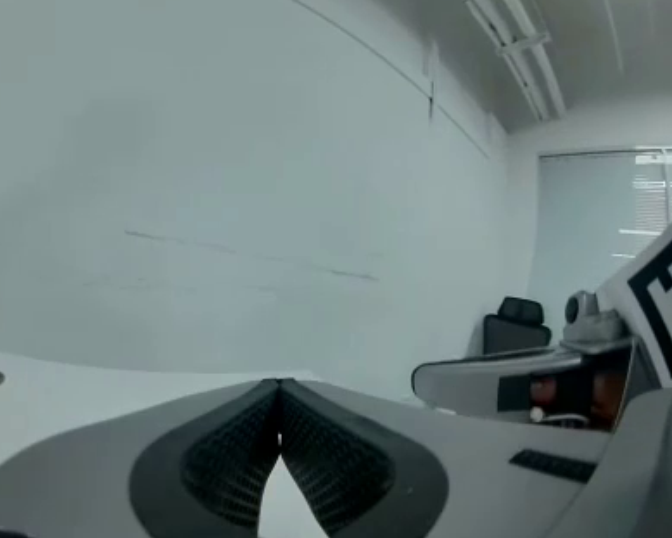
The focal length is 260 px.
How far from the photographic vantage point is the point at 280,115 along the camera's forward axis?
2.731 feet

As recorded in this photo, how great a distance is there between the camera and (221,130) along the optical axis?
0.71m

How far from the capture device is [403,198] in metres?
1.29

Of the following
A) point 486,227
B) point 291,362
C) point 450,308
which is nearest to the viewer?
point 291,362

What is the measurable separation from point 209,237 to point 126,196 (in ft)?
0.92

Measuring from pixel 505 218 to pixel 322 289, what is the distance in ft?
6.75

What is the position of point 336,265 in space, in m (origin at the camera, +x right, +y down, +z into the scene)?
(0.001, -0.014, 1.069)

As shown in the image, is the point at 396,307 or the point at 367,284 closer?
the point at 367,284

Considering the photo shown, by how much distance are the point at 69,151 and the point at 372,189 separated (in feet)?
3.72

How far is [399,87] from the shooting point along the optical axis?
1.22 meters

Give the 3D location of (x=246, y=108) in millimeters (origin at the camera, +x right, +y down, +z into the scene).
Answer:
(-284, -548, 750)

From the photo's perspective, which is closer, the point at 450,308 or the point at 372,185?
the point at 372,185

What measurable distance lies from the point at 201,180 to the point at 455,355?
1961 mm

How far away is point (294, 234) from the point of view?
0.93 meters

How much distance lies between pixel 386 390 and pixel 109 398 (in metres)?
1.32

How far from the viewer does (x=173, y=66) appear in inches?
22.58

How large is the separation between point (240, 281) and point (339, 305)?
446 mm

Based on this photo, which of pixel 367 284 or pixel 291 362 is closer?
pixel 291 362

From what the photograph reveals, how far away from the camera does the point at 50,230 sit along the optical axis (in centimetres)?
44.0

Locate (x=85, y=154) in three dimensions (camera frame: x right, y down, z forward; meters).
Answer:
(-0.676, -0.316, 0.470)

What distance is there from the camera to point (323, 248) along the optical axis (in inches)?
40.16

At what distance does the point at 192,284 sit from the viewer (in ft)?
2.38

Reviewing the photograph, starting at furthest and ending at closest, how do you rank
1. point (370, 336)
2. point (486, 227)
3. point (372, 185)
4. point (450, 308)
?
1. point (486, 227)
2. point (450, 308)
3. point (370, 336)
4. point (372, 185)
